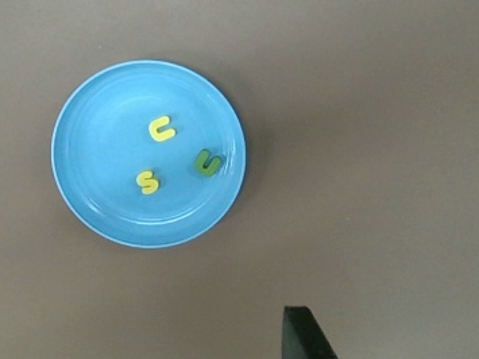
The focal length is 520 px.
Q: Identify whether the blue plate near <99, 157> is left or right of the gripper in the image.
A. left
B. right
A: A. left
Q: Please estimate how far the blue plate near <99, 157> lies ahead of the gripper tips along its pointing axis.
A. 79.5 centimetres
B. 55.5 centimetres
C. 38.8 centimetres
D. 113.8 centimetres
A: C. 38.8 centimetres
